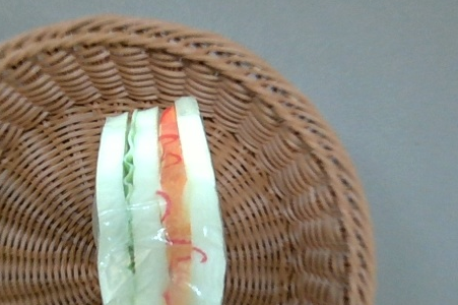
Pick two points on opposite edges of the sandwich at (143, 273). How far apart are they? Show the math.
Real size: about 4.6 cm
Endpoints: (98, 277), (226, 267)
Size in the image = sqrt((226 - 98)^2 + (277 - 267)^2) = 128 px
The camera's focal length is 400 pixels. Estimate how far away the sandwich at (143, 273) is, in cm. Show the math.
Distance from the camera = focal length * real size / size in the image = 400 * 4.6 / 128 = 14.4 cm
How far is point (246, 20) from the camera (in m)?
0.263
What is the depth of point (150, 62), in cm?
22.3
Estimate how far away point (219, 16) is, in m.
0.262
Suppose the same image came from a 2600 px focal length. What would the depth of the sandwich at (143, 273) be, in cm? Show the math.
Distance from the camera = focal length * real size / size in the image = 2600 * 4.6 / 128 = 93.4 cm
